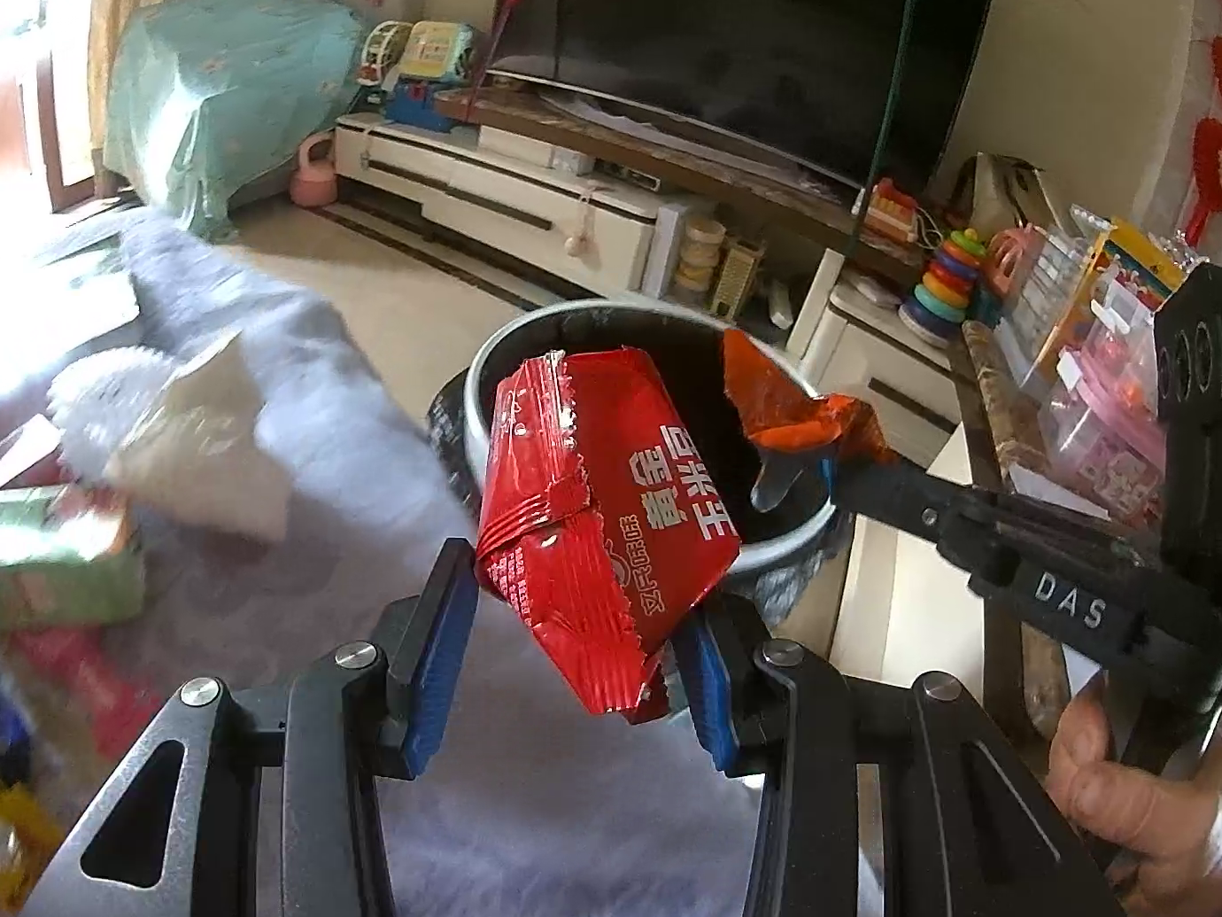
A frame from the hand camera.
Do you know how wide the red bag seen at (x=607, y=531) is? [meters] Around 0.048 meters.
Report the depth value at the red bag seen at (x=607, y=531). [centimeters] Around 10.2 centimeters.
